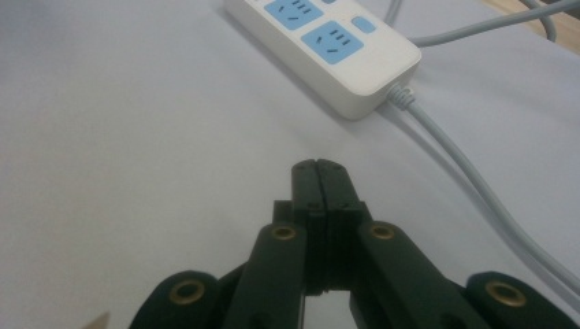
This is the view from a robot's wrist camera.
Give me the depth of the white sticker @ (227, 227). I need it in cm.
not in the image
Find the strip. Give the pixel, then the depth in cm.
(328, 47), 20.8 cm
